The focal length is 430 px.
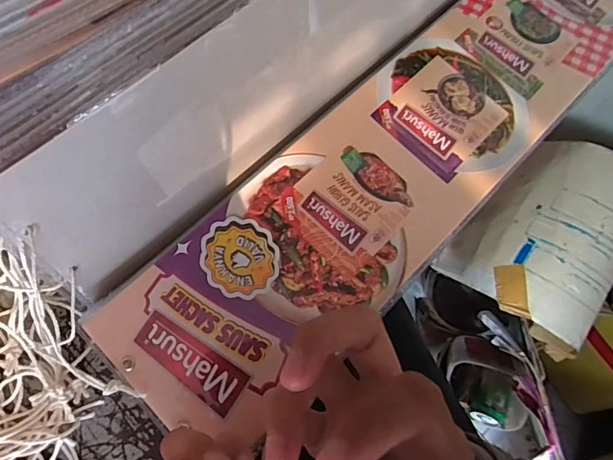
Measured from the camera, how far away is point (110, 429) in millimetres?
265

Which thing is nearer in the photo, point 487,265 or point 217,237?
point 217,237

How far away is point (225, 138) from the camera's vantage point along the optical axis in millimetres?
287

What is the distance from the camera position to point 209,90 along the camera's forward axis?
0.252m

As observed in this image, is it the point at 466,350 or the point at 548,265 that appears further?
the point at 466,350

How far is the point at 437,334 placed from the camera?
3.574 feet

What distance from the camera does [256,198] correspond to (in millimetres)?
305

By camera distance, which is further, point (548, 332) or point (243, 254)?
point (548, 332)

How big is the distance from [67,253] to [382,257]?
0.206 m

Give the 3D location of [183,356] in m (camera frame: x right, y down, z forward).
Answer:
(-0.078, 0.079, 0.262)

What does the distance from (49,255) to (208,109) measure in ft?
0.418

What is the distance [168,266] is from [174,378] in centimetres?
7.1

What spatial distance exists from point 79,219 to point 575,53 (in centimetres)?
42.3

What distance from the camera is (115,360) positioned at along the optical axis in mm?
251

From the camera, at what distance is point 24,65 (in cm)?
20.4

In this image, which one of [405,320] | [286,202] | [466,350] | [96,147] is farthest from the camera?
[466,350]

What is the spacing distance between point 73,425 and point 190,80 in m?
0.226

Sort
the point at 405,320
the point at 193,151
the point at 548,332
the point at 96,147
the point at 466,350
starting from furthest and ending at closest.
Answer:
the point at 466,350 → the point at 548,332 → the point at 405,320 → the point at 193,151 → the point at 96,147

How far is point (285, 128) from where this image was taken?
0.334 meters

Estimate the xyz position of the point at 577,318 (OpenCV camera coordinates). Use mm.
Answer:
(453, 151, 817)

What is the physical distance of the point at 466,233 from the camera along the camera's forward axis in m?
0.882

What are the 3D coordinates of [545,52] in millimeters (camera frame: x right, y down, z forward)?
(196, -149, 399)

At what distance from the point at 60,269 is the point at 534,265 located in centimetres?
78.6
